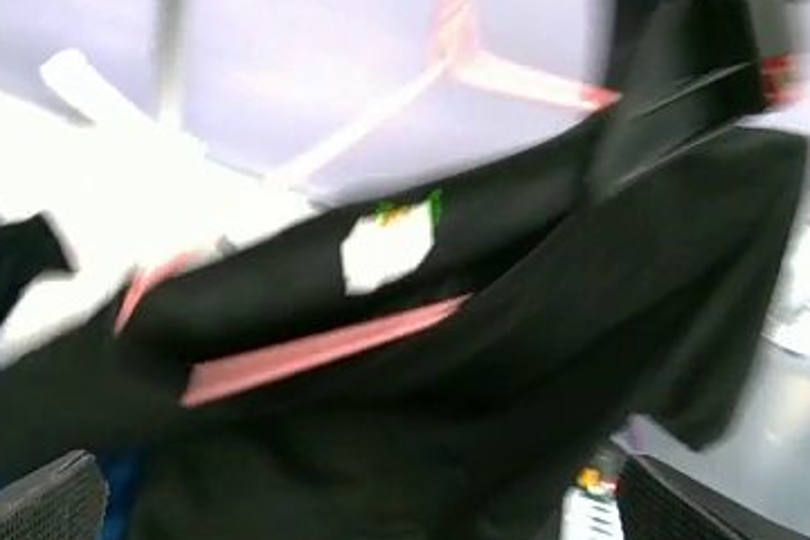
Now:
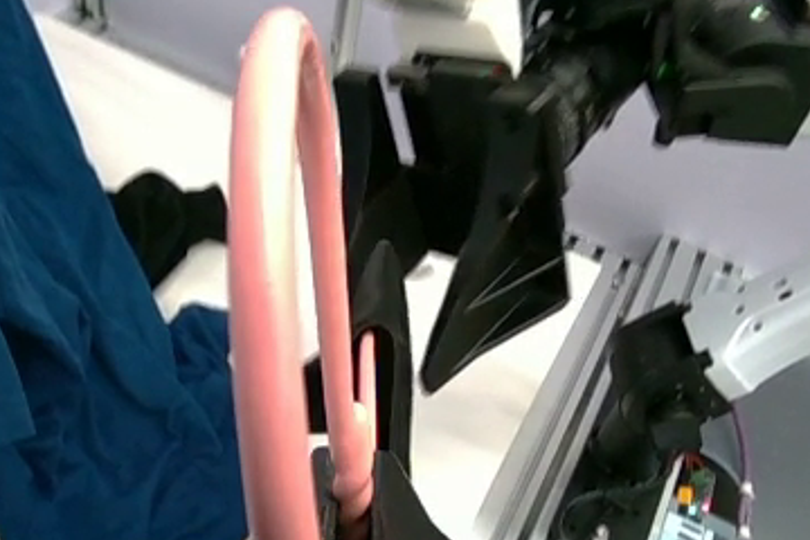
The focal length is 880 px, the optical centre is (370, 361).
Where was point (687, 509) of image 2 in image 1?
[591, 491]
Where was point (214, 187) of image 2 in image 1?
[41, 212]
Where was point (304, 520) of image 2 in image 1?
moved
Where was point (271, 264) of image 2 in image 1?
moved
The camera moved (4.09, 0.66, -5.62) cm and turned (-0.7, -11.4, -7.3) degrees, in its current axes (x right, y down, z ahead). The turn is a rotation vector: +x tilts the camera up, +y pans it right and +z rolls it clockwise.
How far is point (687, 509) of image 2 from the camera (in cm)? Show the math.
Same point in image 1: (591, 491)
Lens distortion: small
With the camera's turn undone = (591, 491) rotated by (0.7, 11.4, 7.3) degrees = (769, 530)
Parallax in x = 769 − 687 = 82 px
Pixels from centre = 769 − 370 = 399 px
Depth = (focal length × move right − pixels from centre × move ahead) ÷ parallax = (880 × 4.09 − 399 × (-5.62)) ÷ 82 = (3599.2 − (-2242.38)) ÷ 82 = 5841.58 ÷ 82 = 71.2 cm
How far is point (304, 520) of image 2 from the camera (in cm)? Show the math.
Same point in image 1: it moved, so can't triangulate
Depth by eye ≈ 7.3 cm
